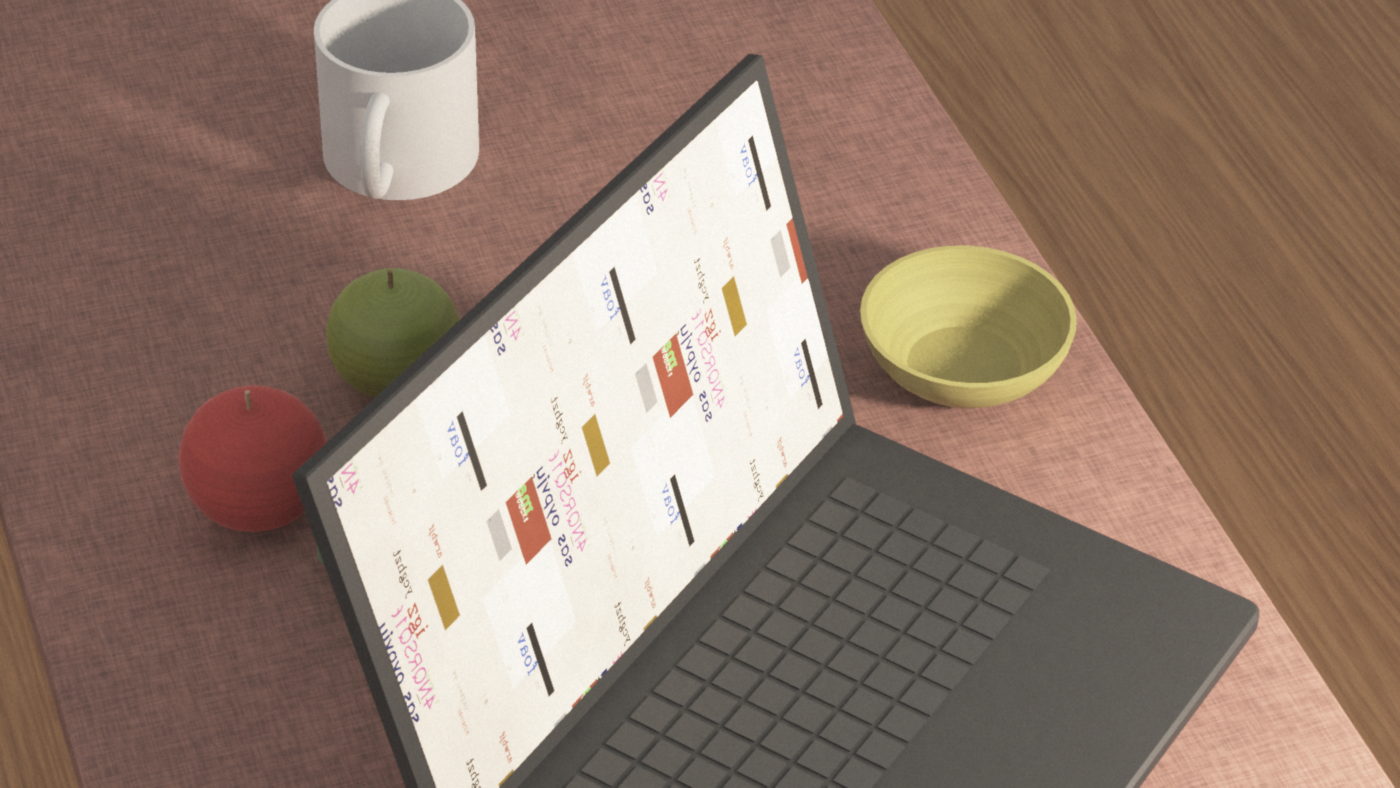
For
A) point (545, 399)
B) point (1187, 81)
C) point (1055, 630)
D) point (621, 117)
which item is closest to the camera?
point (545, 399)

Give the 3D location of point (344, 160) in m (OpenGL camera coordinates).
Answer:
(-0.188, 0.123, -1.810)

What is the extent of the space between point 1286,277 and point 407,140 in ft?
4.604

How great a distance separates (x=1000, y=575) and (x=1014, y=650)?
4.8cm

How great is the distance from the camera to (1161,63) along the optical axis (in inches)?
127.99

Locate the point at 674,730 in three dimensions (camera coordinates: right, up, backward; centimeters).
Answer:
(-1.1, -15.0, -152.3)

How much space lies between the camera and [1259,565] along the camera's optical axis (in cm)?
275.6

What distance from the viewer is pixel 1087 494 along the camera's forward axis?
1657 mm

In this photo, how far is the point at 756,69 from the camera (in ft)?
5.135

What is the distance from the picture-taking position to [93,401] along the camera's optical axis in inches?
66.74

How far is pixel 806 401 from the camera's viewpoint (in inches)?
64.47

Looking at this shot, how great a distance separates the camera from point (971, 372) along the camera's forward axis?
1.715 m

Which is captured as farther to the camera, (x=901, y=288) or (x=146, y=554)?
(x=901, y=288)

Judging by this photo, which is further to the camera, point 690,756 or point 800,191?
point 800,191

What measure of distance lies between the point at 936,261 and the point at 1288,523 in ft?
3.701

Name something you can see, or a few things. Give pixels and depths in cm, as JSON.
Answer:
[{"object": "mug", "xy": [401, 111], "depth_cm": 177.6}]

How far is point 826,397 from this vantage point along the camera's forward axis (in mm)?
1651

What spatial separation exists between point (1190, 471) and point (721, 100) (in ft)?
4.472
